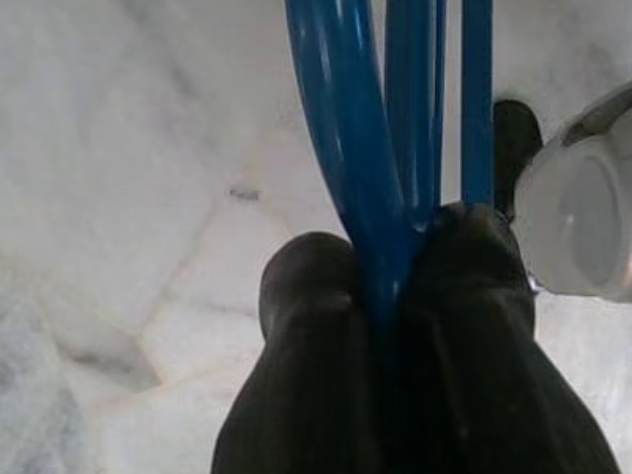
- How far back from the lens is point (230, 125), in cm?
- Around 62.7 centimeters.
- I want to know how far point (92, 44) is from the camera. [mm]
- Around 635 millimeters.
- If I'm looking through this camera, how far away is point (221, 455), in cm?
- Around 7.1 centimeters.
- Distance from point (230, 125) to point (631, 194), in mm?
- Around 443 millimeters.
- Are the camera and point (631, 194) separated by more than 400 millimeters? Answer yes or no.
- No.
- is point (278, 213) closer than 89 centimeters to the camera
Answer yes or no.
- Yes.
